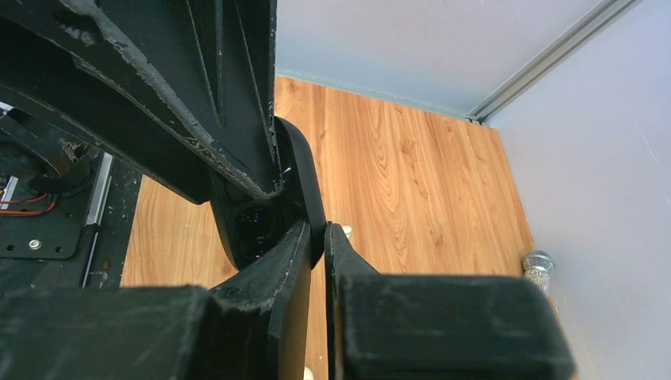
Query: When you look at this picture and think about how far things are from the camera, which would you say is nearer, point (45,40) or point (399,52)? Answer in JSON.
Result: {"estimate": "point (45,40)"}
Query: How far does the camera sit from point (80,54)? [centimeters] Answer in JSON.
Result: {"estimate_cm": 7.8}
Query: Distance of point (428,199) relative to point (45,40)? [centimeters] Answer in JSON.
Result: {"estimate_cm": 57.7}
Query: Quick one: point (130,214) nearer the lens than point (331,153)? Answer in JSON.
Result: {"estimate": true}
